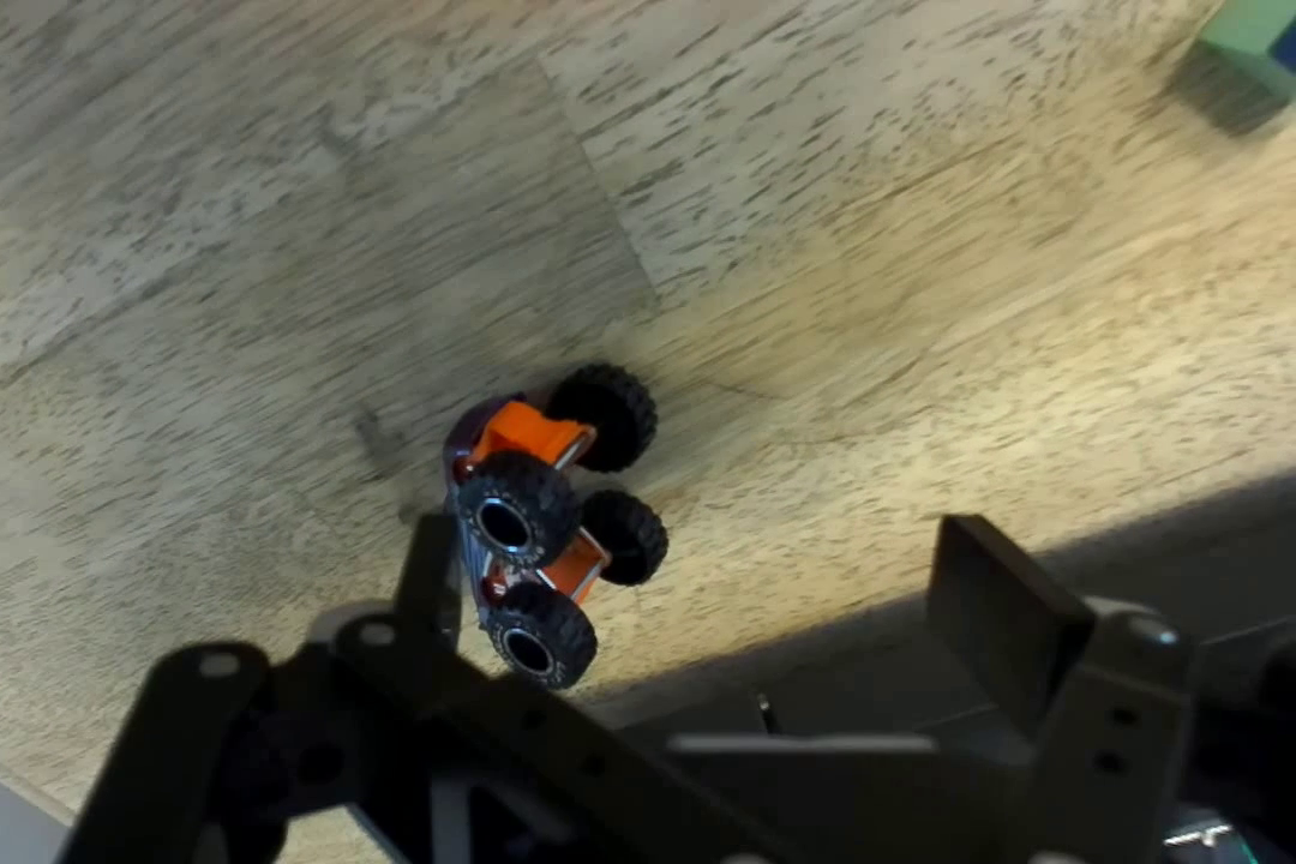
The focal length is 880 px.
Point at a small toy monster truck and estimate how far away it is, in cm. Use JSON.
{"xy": [546, 541], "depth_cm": 19.7}
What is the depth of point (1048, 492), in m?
0.253
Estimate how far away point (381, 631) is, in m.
0.114
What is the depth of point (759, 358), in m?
0.226
